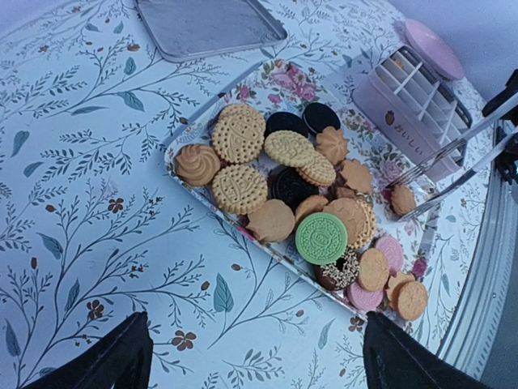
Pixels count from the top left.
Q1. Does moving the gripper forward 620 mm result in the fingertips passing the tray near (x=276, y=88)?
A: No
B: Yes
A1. B

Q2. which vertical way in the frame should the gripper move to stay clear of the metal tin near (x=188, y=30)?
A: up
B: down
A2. B

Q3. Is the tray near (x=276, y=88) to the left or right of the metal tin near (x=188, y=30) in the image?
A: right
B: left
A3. A

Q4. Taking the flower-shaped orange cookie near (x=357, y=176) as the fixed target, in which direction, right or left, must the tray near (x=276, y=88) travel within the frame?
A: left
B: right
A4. B

